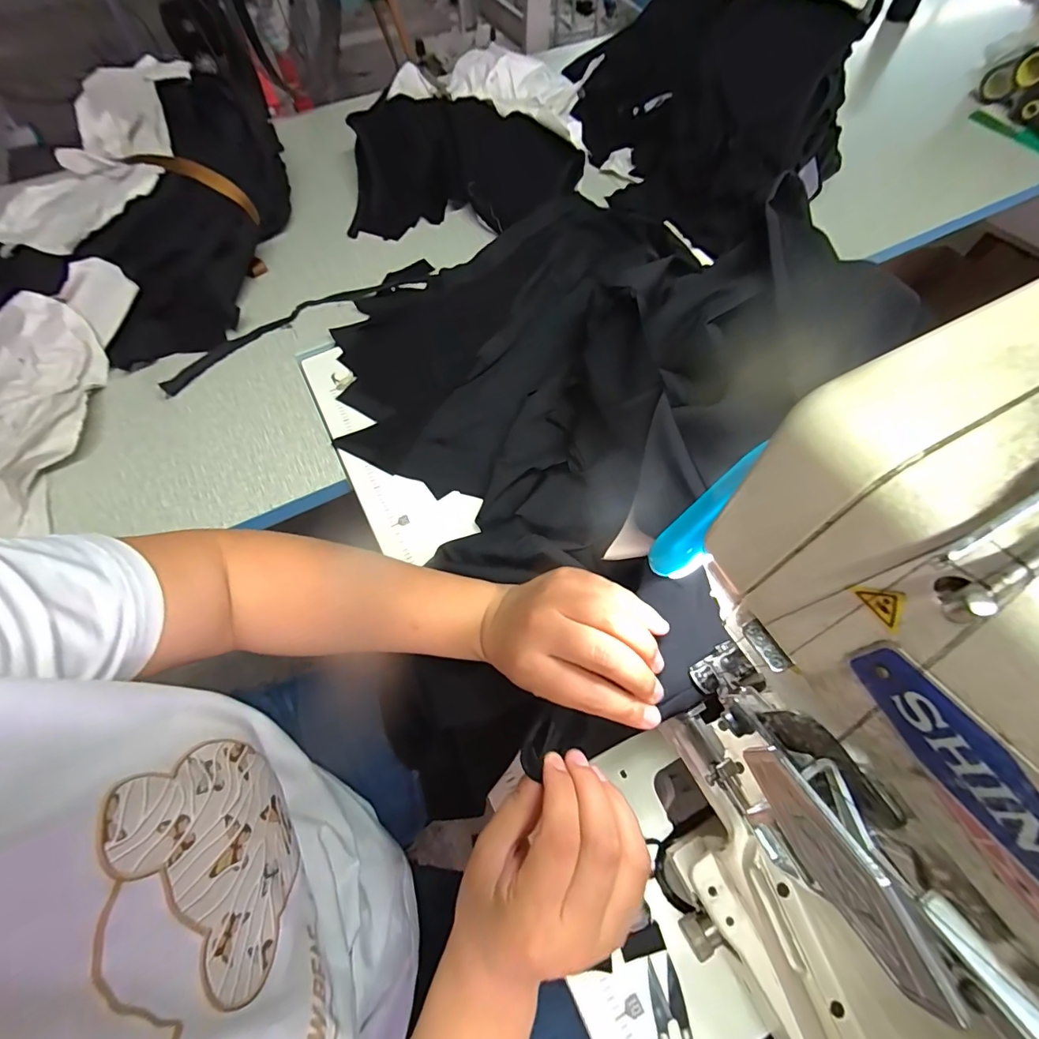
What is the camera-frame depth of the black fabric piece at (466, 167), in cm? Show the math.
Edge pixels: (356, 167), (584, 164)
Actual size across the line of sight ≈ 33.8 cm
Size in pixels = √((584 − 356)² + (167 − 164)²) = 228 px
Focal length ≈ 460 px
Distance from the camera = focal length × actual size ÷ size in pixels = 460 × 33.8 ÷ 228 = 68.2 cm
